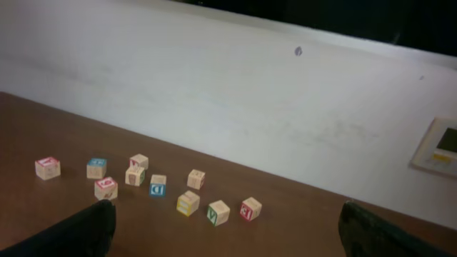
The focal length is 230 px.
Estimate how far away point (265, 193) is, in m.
0.56
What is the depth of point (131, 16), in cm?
63.5
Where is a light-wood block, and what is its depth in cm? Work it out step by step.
Position in the image: (218, 214)
Opposite edges: (213, 203), (223, 222)
Size in the image = sqrt((223 - 213)^2 + (222 - 203)^2) = 21 px
Actual size: about 4.0 cm
Distance = focal length * actual size / size in the image = 230 * 4.0 / 21 = 43.8 cm
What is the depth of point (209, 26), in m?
0.59
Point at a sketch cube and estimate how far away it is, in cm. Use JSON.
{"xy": [97, 163], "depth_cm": 48.0}
